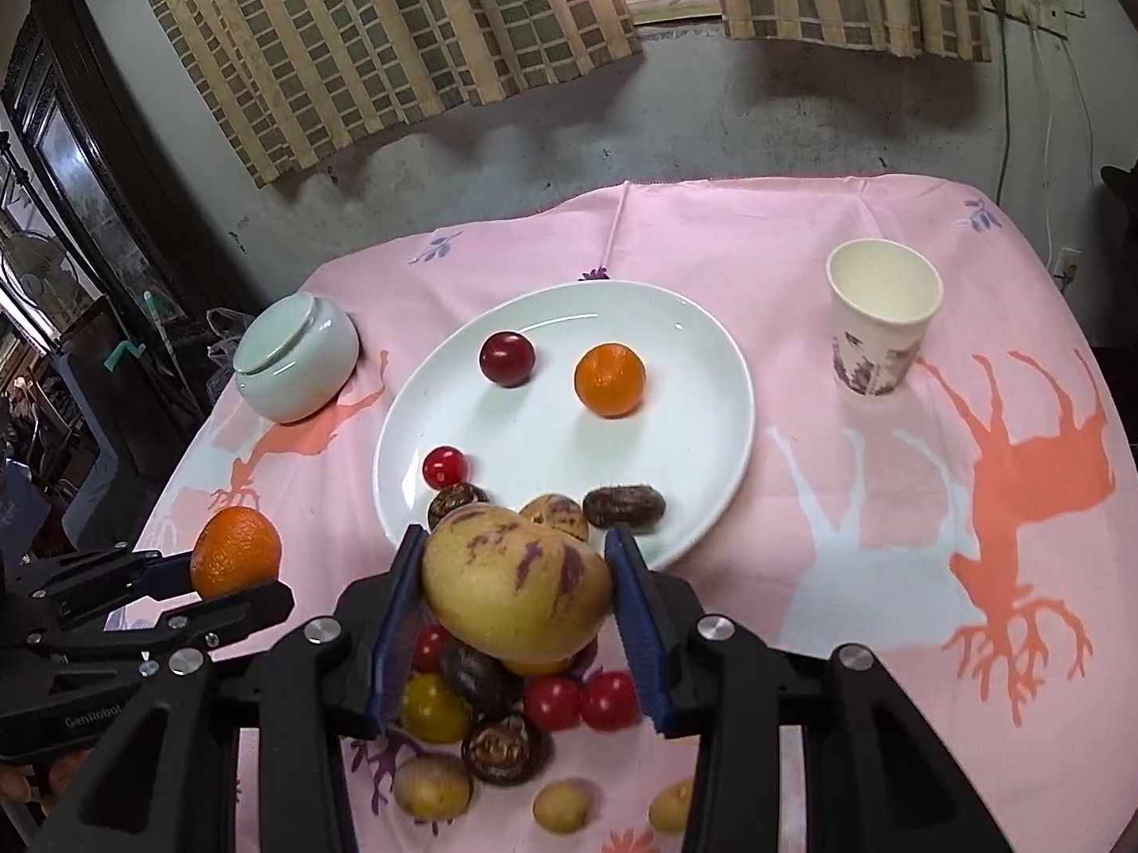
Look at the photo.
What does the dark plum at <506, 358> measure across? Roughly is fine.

4 centimeters.

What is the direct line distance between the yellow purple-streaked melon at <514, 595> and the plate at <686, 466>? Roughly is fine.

20 centimeters.

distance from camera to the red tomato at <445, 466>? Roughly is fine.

31 centimeters.

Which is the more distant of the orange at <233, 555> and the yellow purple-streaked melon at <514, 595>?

The orange.

